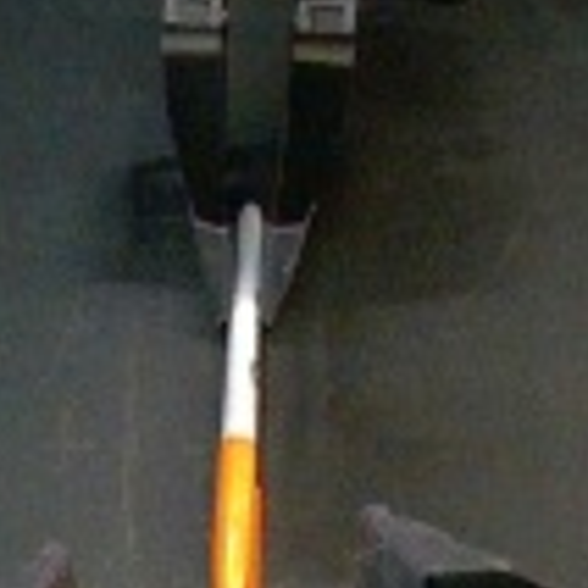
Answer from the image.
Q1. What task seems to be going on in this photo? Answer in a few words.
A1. Handing over a slim object

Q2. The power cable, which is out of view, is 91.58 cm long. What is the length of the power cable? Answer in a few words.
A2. 91.58 cm

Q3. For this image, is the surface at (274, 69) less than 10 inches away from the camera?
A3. No

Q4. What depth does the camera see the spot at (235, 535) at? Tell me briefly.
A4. Roughly 11 inches from the viewpoint.

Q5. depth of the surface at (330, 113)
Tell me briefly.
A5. It's about 12 inches away.

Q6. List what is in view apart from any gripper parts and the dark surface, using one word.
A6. Pen

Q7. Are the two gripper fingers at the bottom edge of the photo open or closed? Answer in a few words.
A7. They are open

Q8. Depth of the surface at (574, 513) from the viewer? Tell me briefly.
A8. The camera is 12 inches from the surface at (574, 513).

